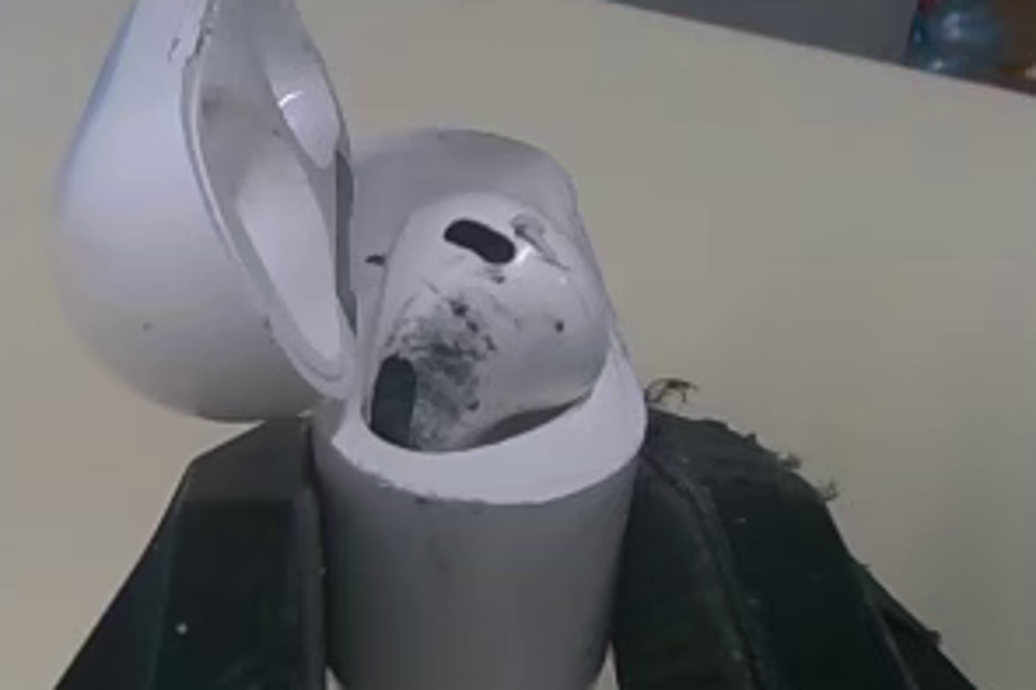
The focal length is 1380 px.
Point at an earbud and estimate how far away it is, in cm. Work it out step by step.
Position in the image: (488, 337)
Endpoints: (376, 322), (610, 322)
Size in the image = 610 - 376 = 234 px
Real size ≈ 1.4 cm
Depth = focal length × real size / size in the image = 1380 × 1.4 / 234 = 8.3 cm
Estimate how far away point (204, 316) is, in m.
0.075
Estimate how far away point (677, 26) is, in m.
0.573
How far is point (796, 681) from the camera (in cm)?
6.4
